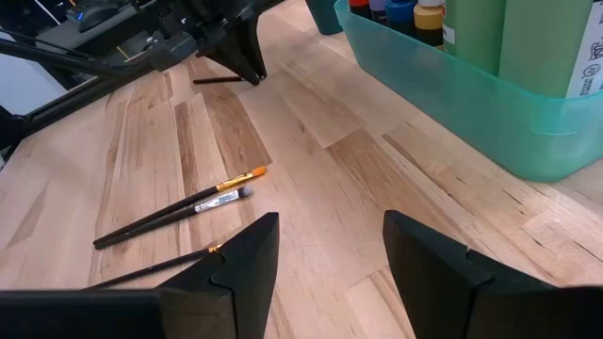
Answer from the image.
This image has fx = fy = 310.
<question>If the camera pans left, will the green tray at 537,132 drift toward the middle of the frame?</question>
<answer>no</answer>
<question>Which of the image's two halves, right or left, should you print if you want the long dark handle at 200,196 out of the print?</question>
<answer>right</answer>
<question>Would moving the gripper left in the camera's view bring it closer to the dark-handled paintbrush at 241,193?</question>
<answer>yes</answer>
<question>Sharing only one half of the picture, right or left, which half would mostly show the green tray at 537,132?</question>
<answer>right</answer>
